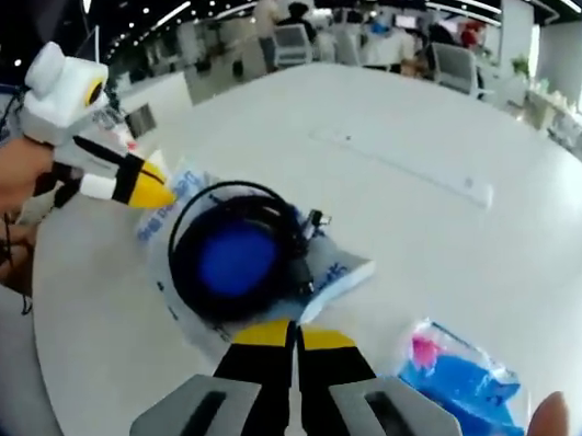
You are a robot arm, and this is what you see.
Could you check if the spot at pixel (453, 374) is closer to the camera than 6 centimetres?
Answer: nope
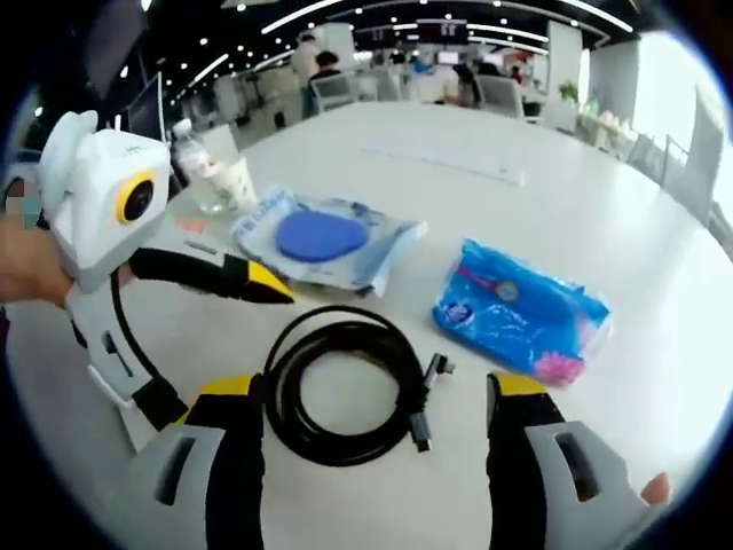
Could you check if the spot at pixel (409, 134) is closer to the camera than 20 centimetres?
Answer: nope
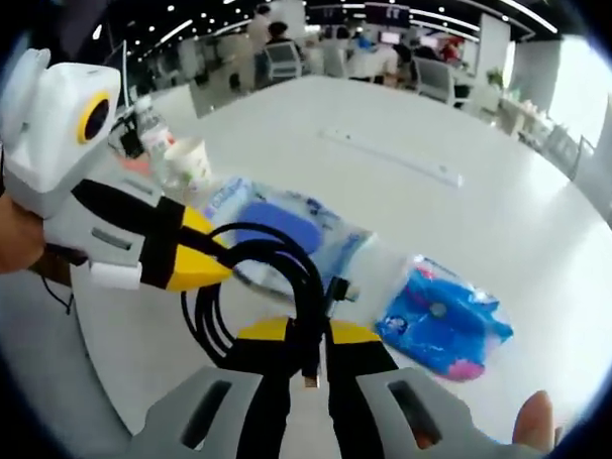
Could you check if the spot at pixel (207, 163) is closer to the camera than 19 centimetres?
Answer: nope
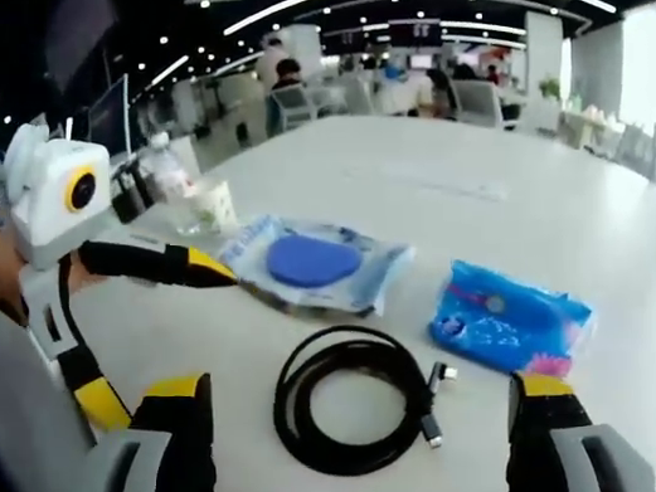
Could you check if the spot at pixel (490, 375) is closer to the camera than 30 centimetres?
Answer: yep
